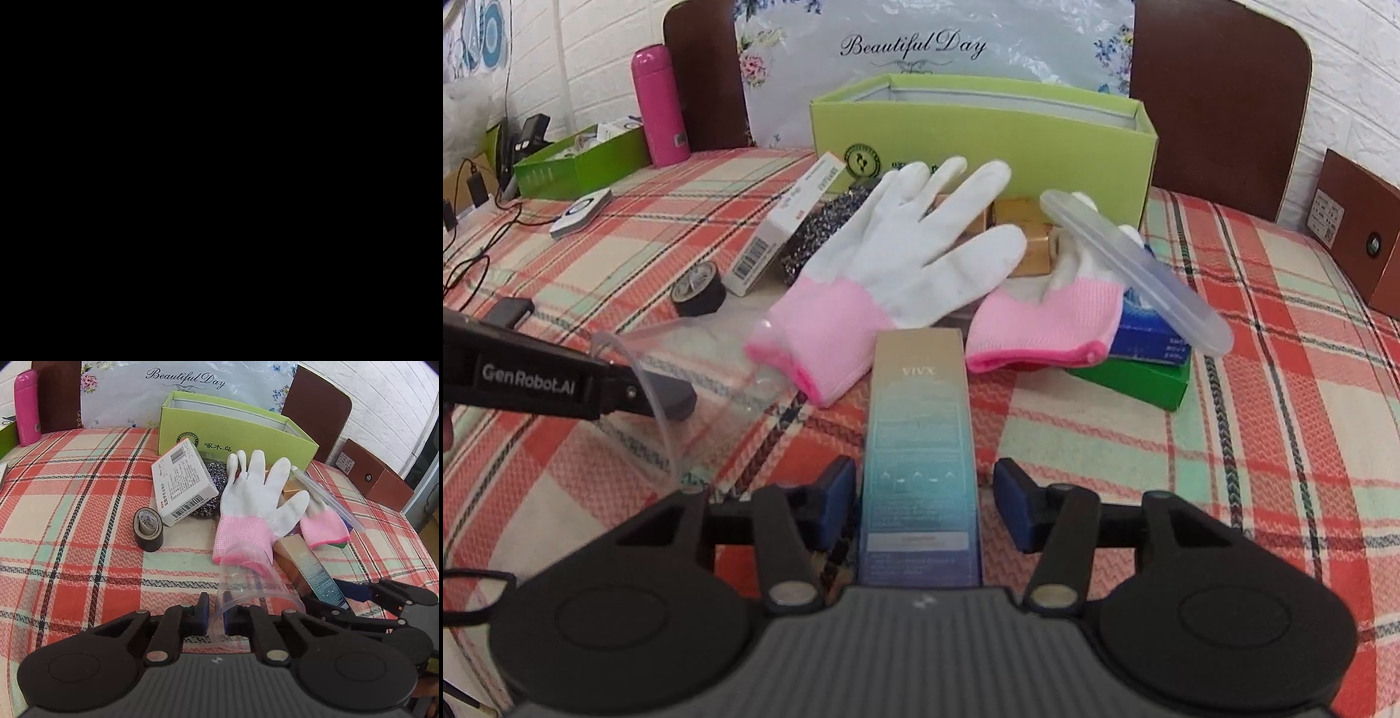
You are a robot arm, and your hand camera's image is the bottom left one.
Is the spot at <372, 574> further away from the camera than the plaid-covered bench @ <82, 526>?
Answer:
Yes.
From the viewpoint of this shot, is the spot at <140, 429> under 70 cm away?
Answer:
Yes.
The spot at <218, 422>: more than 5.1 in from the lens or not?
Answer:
Yes.
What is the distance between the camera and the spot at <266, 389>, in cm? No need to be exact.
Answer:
36 cm.
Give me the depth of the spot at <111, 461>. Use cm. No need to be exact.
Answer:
27 cm.
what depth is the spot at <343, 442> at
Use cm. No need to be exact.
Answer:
49 cm.
